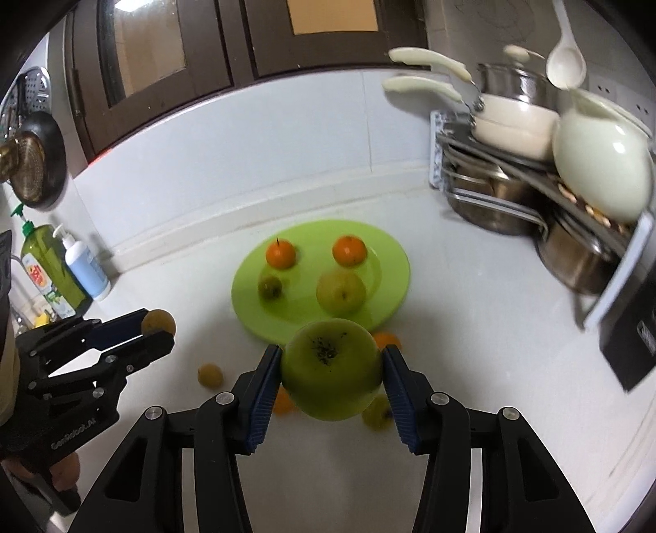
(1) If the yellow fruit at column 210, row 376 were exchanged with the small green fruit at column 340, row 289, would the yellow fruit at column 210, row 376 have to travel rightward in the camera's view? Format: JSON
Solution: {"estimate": "yes"}
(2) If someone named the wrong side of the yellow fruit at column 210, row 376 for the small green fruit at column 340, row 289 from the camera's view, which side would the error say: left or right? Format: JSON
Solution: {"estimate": "left"}
